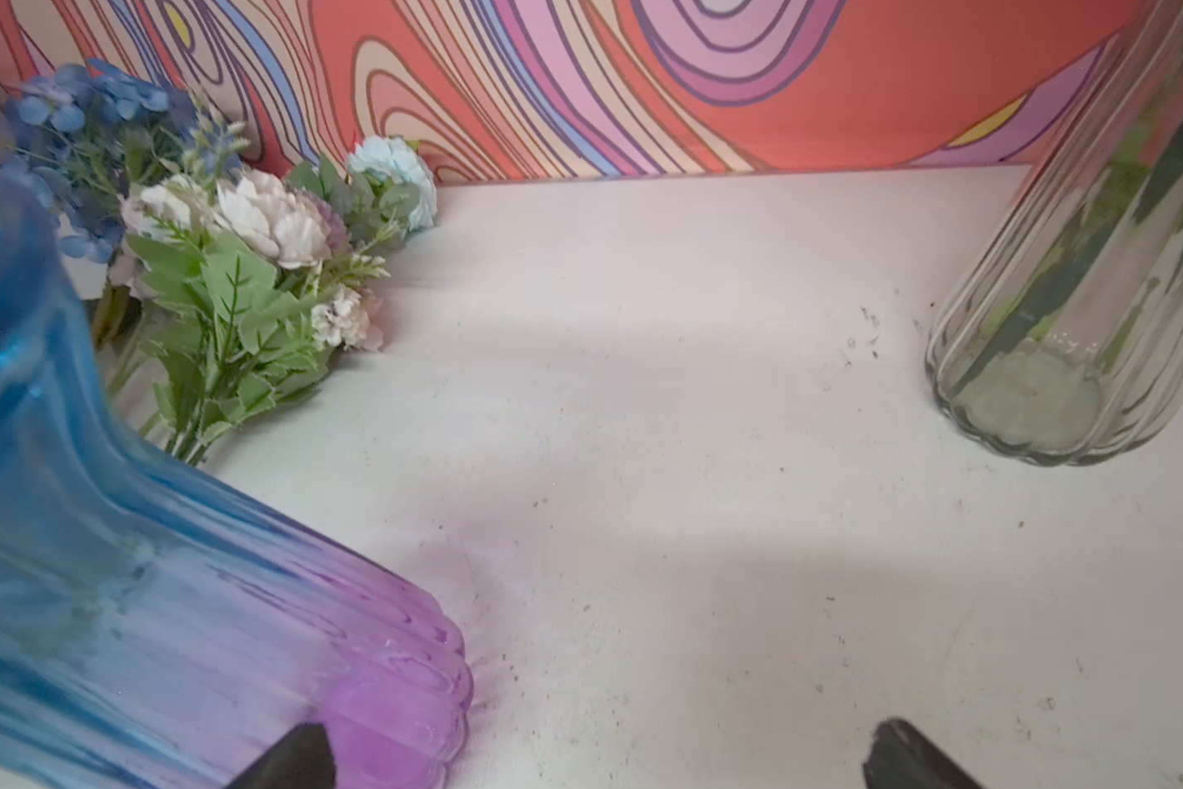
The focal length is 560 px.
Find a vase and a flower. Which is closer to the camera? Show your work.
Vase: pixel (1084, 321), depth ~ 23.0 cm
Flower: pixel (273, 217), depth ~ 30.9 cm
Comparison: 23.0 < 30.9
Answer: vase
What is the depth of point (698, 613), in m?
0.259
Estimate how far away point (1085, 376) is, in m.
0.239
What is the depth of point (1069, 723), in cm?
21.3
